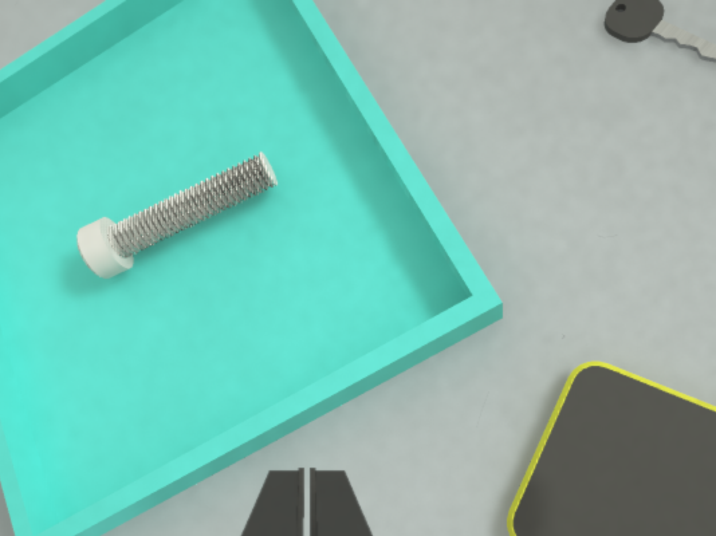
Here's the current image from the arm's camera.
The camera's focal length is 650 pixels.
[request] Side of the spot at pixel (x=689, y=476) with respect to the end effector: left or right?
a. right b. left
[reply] a
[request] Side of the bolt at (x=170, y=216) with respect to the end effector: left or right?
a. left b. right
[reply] a
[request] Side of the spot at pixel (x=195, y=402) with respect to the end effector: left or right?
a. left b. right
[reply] a
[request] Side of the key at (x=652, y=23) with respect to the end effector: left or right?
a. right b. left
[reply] a
